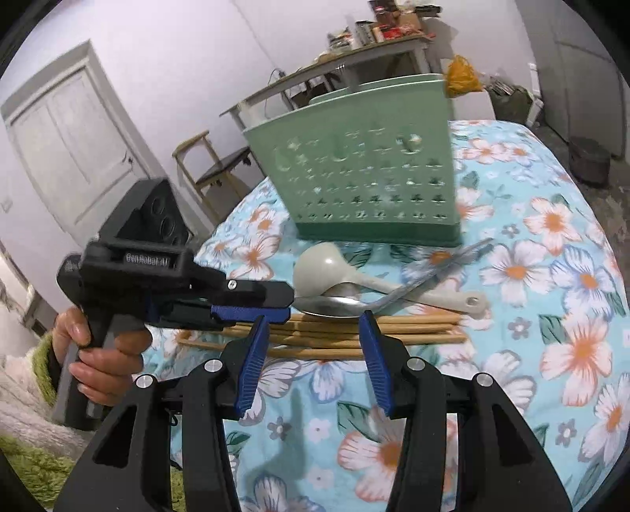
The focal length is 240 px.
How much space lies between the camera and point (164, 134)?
4.470 feet

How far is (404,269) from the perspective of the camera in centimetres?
19.3

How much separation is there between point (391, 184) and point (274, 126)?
0.11 m

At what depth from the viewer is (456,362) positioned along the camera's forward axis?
12.3cm

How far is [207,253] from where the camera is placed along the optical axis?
33.5 centimetres

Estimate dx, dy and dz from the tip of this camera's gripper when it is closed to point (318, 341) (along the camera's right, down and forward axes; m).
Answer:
(0.004, 0.025, 0.048)

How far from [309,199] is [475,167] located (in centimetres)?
20.6

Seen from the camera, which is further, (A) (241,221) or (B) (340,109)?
(A) (241,221)

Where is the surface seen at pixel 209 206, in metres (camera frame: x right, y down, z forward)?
(-0.782, -0.407, 1.705)

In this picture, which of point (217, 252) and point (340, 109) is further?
point (217, 252)

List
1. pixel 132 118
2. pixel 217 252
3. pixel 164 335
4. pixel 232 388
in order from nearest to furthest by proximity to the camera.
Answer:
pixel 232 388
pixel 164 335
pixel 217 252
pixel 132 118

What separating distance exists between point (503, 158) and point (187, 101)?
6.796 feet

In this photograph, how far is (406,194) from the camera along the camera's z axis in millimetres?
186

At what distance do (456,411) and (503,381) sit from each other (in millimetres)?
76

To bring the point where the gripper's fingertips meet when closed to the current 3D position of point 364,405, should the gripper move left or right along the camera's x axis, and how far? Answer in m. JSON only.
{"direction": "right", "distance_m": 0.032}

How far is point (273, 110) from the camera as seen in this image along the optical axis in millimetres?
1718

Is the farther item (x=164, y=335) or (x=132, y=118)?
(x=132, y=118)

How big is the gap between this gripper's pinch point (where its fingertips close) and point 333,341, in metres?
0.05

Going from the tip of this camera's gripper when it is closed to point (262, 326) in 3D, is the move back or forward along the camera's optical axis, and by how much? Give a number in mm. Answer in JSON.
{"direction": "back", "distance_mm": 21}

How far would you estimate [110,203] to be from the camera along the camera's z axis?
130.9 cm

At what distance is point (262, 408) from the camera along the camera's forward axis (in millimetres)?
154

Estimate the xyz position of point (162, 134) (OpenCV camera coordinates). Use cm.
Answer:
(-109.5, -92.2, 135.2)

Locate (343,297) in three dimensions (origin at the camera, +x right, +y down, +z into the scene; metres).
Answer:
(0.026, 0.030, 0.193)

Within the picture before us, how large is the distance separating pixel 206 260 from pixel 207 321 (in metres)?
0.17

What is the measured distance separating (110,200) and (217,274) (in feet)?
6.30

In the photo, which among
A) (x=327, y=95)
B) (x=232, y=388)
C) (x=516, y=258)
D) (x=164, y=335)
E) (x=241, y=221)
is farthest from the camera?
(x=241, y=221)

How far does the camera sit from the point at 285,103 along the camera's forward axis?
171.0 cm
